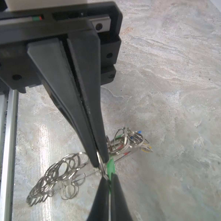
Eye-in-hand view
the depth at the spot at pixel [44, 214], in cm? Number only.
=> 20
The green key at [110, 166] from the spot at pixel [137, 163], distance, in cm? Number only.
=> 16
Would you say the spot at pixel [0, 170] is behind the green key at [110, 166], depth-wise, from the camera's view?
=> yes
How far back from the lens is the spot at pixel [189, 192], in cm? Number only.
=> 23
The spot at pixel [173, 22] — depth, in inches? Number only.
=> 17
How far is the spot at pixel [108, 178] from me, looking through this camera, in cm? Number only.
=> 9
